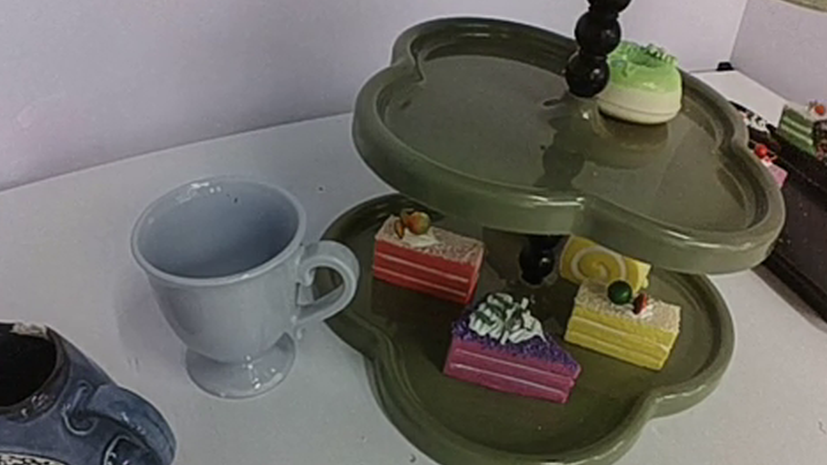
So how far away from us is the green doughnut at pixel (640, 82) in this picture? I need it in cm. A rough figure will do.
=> 29 centimetres
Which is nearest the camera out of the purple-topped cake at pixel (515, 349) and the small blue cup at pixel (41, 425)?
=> the small blue cup
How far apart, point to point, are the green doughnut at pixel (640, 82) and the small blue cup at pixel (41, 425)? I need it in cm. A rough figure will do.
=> 33 centimetres
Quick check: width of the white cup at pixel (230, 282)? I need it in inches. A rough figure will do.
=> 4 inches
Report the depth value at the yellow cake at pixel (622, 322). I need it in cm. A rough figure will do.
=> 34 centimetres
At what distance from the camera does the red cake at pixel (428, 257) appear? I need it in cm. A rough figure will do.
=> 37 centimetres
